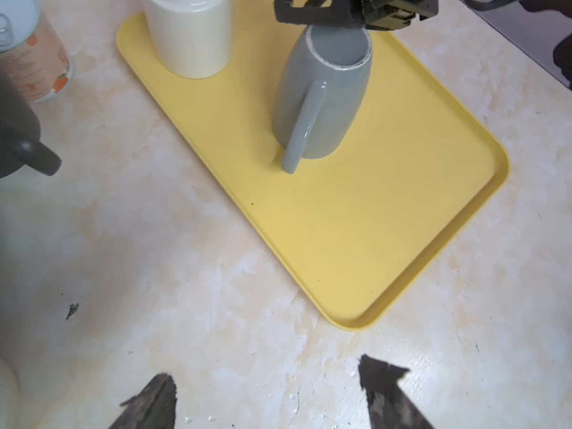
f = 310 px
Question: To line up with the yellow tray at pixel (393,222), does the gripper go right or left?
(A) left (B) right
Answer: B

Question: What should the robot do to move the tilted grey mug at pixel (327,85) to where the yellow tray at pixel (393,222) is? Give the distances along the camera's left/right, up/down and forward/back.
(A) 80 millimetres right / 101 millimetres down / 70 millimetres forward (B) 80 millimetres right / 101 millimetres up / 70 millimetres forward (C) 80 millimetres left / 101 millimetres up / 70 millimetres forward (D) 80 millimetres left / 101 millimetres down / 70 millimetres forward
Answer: A

